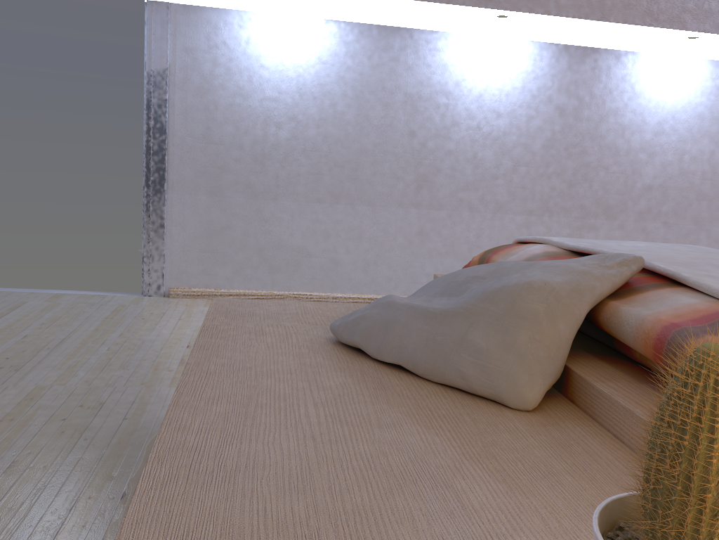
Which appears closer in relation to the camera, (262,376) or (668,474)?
(668,474)

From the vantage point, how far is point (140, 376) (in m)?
1.87

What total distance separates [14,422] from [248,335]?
0.68m

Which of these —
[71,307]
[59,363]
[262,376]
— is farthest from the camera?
[71,307]

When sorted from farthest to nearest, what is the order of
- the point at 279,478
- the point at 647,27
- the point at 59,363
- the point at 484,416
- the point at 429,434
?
the point at 647,27 > the point at 59,363 > the point at 484,416 > the point at 429,434 > the point at 279,478

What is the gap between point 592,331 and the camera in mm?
1223

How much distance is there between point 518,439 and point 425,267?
222cm

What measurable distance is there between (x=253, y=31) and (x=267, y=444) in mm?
2387

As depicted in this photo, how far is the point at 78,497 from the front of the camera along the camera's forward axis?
1.20 metres

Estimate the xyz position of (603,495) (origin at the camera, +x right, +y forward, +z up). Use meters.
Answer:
(0.29, 0.73, -0.26)

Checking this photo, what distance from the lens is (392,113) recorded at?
2928 millimetres

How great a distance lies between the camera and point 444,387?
1064 mm

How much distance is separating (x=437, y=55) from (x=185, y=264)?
1532 millimetres

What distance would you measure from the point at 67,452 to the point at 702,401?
1.36 m

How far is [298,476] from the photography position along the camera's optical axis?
73 cm

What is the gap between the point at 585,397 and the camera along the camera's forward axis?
99 cm

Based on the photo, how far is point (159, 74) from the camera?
2748mm

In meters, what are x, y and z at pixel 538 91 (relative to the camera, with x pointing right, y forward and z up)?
(0.87, 3.01, 0.86)

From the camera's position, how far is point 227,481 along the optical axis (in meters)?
0.70

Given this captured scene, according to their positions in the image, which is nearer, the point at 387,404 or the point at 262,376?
the point at 387,404

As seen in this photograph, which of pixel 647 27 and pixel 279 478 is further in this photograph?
pixel 647 27

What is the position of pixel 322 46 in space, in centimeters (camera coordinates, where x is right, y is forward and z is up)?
(-17, 283, 102)

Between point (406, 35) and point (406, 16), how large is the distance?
8 centimetres
